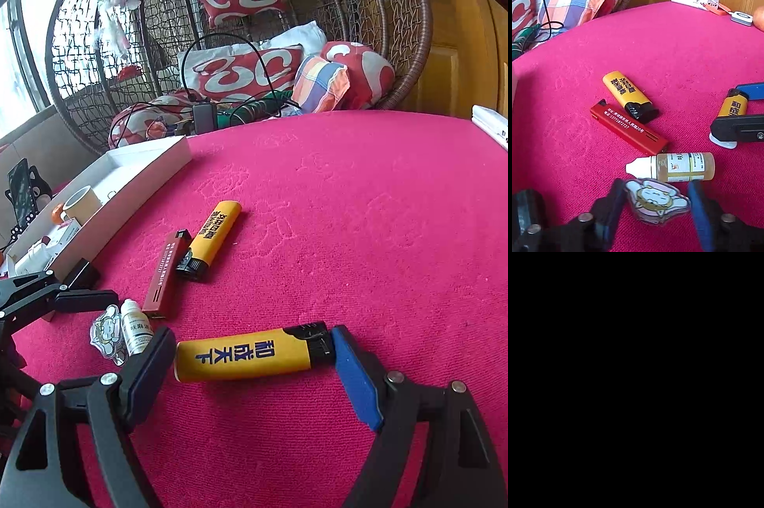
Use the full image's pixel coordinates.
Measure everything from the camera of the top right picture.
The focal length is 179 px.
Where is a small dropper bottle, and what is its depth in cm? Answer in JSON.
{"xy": [673, 168], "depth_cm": 11.7}
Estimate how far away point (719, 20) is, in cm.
35.2
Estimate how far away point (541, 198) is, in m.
0.111
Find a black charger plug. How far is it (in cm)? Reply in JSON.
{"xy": [525, 213], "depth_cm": 9.0}
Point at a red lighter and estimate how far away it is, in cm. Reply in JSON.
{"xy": [629, 129], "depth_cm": 14.0}
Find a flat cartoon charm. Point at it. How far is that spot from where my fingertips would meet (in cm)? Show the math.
Where the fingertips would meet: at (655, 188), depth ≈ 13.1 cm
Flat cartoon charm: at (658, 201), depth ≈ 10.5 cm
Forward = object depth - fingertip depth = 10.5 - 13.1 = -2.6 cm
Right of the fingertips ≈ 0.2 cm
Down from the fingertips ≈ 0.2 cm
Total distance = √(forward² + right² + down²) = √((-2.6)² + 0.2² + 0.2²) = 2.6 cm
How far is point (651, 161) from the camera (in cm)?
12.0
